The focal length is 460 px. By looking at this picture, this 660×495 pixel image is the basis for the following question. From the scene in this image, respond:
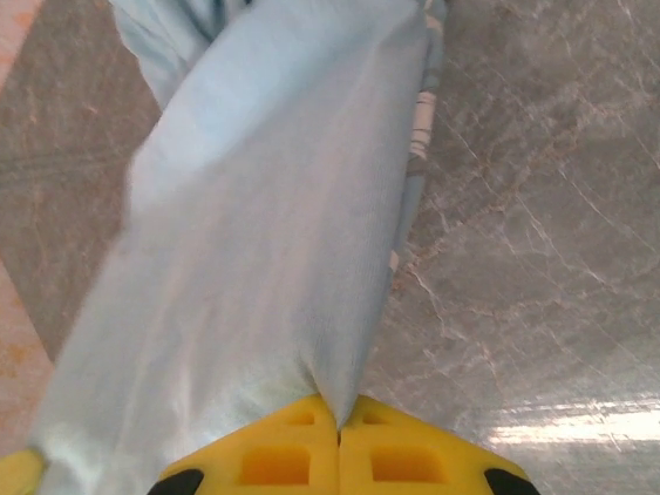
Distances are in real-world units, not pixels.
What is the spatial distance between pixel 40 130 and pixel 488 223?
0.451m

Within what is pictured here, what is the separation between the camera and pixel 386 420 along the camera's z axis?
7.9 cm

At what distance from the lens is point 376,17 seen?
0.640ft

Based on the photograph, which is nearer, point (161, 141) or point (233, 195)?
point (233, 195)

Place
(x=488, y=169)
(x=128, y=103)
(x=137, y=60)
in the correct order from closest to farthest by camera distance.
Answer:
(x=488, y=169) → (x=137, y=60) → (x=128, y=103)

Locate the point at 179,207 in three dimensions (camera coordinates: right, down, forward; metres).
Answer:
(-0.081, -0.022, 0.251)

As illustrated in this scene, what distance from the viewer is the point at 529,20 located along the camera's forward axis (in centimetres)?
18.5

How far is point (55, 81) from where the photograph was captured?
0.417m

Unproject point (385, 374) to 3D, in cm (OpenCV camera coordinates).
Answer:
(3.5, 8.0, 28.7)

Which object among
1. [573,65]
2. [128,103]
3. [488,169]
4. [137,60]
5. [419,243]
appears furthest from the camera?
[128,103]

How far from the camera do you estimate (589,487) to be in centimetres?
22.9

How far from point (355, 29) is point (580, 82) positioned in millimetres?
97

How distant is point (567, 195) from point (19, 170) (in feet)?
1.842

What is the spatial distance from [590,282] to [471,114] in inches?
3.64

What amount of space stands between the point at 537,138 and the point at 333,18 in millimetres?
105

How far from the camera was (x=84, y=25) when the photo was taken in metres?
0.367

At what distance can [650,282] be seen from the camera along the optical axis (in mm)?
187

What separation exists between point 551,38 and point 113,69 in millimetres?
322

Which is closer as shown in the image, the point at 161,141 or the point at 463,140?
the point at 463,140

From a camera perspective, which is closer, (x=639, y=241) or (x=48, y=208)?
(x=639, y=241)

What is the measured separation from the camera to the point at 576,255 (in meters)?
0.201

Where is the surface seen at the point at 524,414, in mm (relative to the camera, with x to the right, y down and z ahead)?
(103, 88, 238)

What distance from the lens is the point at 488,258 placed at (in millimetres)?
226
